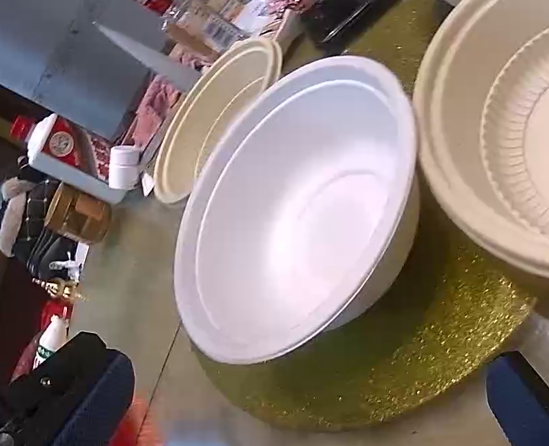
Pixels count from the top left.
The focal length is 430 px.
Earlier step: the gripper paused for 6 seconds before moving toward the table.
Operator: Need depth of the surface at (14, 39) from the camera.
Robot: 62.3 inches.
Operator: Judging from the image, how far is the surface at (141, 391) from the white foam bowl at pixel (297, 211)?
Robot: 10.7 inches.
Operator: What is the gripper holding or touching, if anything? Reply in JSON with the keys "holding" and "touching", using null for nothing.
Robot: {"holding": null, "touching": null}
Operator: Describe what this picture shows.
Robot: A tilted view of a cluttered table shows a white bowl between two beige pieces of tableware on a glittery gold mat, with bottles and a jar in the background and dark gripper fingers at the lower edges.
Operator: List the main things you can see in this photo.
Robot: bowls, glittery gold mat, jar, white bottles, gripper fingers
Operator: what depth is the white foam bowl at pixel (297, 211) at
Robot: 9.8 inches.
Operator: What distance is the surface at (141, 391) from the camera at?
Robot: 15.4 inches.
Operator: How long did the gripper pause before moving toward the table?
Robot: 6 seconds
